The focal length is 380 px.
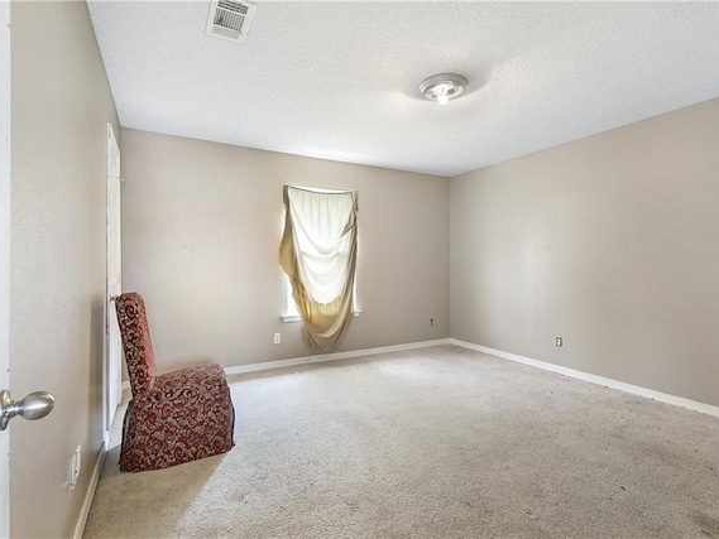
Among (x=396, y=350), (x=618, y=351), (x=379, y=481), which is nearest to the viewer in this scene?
(x=379, y=481)

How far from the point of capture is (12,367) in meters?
1.02

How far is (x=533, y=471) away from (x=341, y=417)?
4.55ft

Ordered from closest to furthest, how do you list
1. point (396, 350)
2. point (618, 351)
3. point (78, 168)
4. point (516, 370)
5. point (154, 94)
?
point (78, 168) < point (154, 94) < point (618, 351) < point (516, 370) < point (396, 350)

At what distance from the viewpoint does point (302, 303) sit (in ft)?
14.5

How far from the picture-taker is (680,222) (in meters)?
3.11

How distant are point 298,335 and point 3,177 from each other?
3908mm

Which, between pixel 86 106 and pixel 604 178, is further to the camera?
pixel 604 178

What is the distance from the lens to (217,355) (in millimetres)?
4054

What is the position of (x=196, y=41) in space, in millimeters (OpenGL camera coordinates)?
(-938, 1318, -2234)

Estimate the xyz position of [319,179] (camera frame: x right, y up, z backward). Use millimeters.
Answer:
(-483, 1078, -4623)

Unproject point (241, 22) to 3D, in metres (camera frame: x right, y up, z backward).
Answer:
(-0.63, 1.32, -2.06)

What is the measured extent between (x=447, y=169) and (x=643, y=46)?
2994mm

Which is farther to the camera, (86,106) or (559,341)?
(559,341)

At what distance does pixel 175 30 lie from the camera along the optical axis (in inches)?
84.5

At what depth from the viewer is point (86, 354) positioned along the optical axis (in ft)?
6.37

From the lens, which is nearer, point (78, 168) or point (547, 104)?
point (78, 168)

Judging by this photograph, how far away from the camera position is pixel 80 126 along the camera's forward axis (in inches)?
71.6

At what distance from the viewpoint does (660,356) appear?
128 inches

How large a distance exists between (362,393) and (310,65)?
8.77ft

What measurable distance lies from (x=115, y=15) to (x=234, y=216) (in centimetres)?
225

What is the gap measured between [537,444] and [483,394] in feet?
3.14

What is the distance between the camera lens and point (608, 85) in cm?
269
